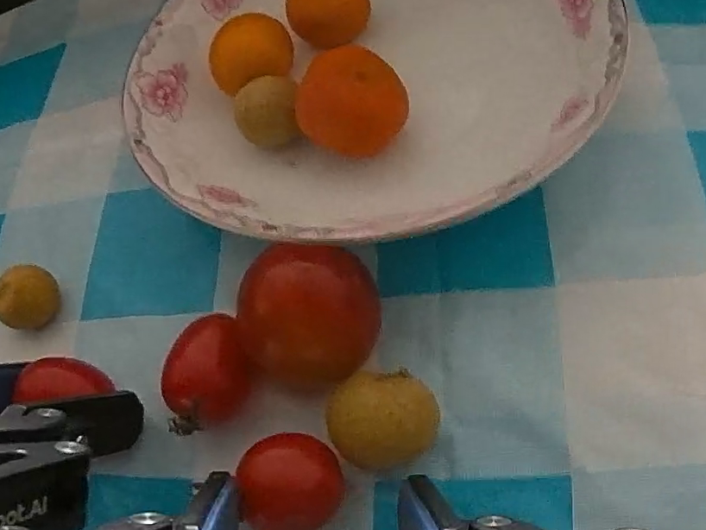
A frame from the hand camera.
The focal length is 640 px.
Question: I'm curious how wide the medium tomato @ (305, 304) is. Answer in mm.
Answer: ~39 mm

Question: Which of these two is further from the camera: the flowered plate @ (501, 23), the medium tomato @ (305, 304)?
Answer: the flowered plate

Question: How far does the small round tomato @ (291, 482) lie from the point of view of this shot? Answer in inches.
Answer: ~5.5 in

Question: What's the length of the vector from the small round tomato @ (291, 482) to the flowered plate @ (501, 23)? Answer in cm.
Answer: ~18.8 cm

